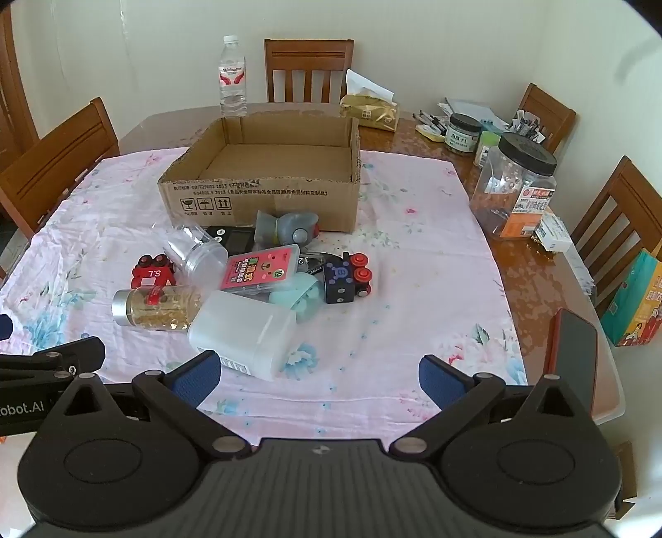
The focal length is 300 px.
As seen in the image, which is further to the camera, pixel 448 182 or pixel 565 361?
pixel 448 182

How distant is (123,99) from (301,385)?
69.65 inches

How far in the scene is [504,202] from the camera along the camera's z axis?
1.200 ft

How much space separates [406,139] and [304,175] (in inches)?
11.70

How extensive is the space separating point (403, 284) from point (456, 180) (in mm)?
288

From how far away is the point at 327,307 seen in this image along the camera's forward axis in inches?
12.54

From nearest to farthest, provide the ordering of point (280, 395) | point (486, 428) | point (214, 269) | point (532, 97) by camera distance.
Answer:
point (486, 428) < point (280, 395) < point (214, 269) < point (532, 97)

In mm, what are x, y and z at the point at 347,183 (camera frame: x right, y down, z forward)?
(31, -112, 328)

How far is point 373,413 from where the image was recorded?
0.25 metres

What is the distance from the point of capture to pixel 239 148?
1.704 ft

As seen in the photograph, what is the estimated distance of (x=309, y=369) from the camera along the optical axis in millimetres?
273

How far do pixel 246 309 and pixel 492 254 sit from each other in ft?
1.09

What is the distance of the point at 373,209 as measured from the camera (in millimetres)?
425

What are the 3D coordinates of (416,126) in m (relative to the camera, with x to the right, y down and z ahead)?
(0.230, -0.373, 0.638)

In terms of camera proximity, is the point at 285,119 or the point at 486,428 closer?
the point at 486,428

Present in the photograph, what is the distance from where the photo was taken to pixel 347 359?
0.924 ft

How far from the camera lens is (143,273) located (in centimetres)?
30.5

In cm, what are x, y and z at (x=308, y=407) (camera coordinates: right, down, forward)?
(-1.0, 10.6, 25.0)

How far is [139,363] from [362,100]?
65.7cm

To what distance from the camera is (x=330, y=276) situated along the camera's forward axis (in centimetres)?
31.0

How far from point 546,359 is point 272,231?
0.35m

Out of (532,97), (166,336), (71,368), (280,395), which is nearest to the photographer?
(71,368)

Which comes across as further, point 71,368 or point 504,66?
point 504,66
